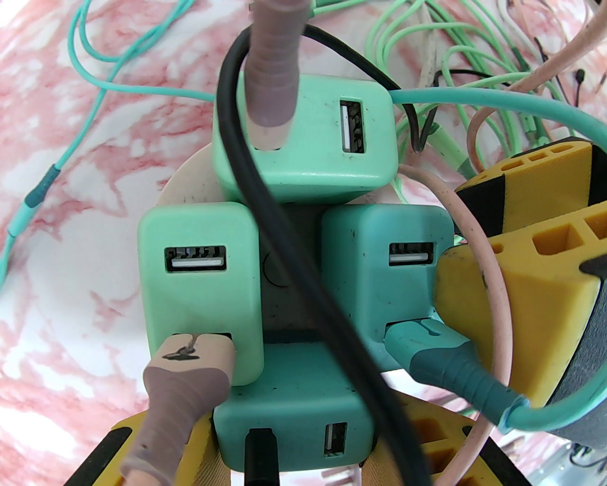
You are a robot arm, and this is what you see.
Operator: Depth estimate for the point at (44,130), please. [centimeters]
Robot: 11.5 cm
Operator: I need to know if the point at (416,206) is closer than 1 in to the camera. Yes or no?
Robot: No
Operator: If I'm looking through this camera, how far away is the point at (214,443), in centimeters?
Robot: 6.8 cm
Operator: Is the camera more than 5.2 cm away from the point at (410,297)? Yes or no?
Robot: Yes
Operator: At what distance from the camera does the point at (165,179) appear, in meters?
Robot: 0.129 m
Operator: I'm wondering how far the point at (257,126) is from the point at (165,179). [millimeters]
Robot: 86 mm
